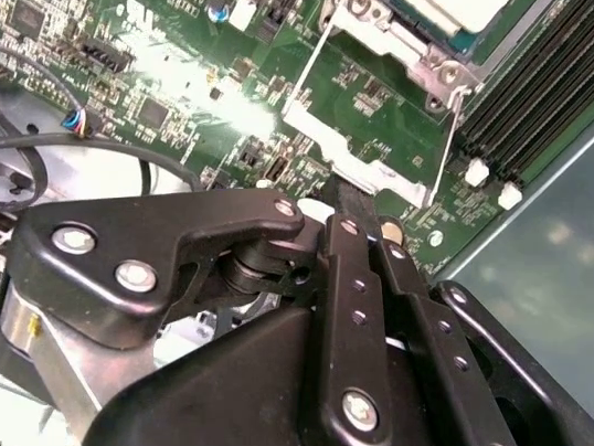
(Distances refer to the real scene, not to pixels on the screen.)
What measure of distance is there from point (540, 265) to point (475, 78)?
0.269 ft

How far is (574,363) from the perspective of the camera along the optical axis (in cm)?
14.2

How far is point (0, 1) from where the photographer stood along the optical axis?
0.177m

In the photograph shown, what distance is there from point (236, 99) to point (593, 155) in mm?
155

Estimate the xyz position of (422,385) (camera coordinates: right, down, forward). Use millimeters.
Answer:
(24, 31, 82)

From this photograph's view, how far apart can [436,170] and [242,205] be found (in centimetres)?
12.7

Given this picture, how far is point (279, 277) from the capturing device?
0.375 ft

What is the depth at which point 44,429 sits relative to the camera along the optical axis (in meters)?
0.182

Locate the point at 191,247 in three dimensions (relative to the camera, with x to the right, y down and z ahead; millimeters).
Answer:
(-21, 5, 89)

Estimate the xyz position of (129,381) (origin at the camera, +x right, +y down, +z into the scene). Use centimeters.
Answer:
(-2.5, 2.4, 6.7)

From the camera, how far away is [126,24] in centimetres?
17.9

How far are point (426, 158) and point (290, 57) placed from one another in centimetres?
7.6

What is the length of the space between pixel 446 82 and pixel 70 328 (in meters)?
0.162

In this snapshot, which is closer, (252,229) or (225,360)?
(225,360)

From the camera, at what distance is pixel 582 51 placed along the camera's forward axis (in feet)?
0.567

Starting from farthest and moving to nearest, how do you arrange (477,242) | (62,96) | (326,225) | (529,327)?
(477,242) → (62,96) → (529,327) → (326,225)

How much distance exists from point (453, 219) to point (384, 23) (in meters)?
0.099

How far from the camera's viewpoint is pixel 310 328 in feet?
0.274

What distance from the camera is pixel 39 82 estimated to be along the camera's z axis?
7.58 inches

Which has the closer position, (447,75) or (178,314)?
(178,314)

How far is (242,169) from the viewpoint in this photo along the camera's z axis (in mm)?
209

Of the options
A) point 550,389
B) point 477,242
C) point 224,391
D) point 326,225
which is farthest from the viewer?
point 477,242

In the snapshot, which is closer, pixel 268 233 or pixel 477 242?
pixel 268 233
